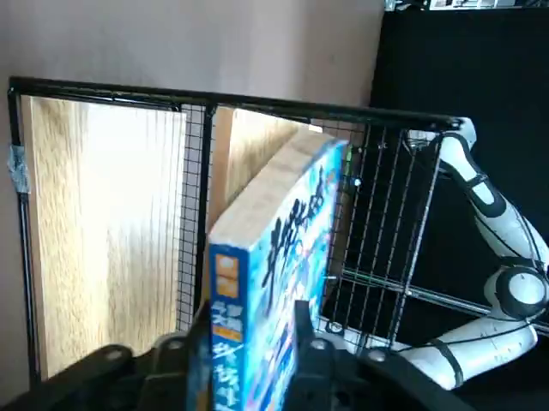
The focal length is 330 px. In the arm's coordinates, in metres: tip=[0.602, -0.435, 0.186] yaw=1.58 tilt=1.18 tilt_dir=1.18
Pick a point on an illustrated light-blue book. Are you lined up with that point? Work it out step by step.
Illustrated light-blue book: at (291, 249)
Going straight down, the gripper lands at: (19, 233)
Gap right in the picture ≈ 0.016 m
Gap up in the picture ≈ 0.031 m (measured in the arm's xy plane; from this camera angle, the point appears below the landing spot)
Picture right, in the arm's axes = (cos(yaw), sin(yaw)) = (cos(1.58), sin(1.58)) = (-0.009, 1.000)
Picture up, in the arm's axes = (-sin(yaw), cos(yaw)) = (-1.000, -0.009)
Move = gap right × picture right + gap up × picture up = 0.016 × (-0.009, 1.000) + 0.031 × (-1.000, -0.009) = (-0.031, 0.016) m
Goal = tip + move = (0.602, -0.435) + (-0.031, 0.016) = (0.571, -0.419) m
Distance to move = √((-0.031)² + 0.016²) = 0.035 m
Lined up (within 0.02 m)? 0.035 ≥ 0.02, so no
